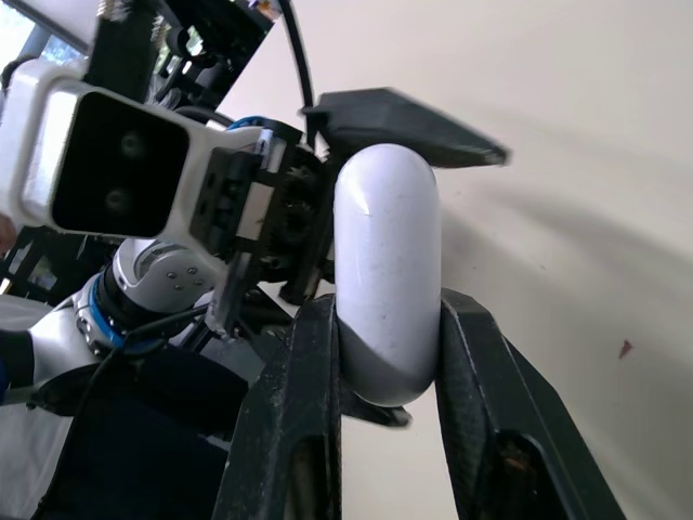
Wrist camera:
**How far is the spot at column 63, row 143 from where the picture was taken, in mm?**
109 mm

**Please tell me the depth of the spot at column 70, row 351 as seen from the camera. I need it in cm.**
30.6 cm

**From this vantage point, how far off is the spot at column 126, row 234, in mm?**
133 mm

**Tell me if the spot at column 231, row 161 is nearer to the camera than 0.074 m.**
no

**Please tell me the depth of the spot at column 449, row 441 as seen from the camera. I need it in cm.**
7.6 cm

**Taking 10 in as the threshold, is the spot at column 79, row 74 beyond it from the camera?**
no

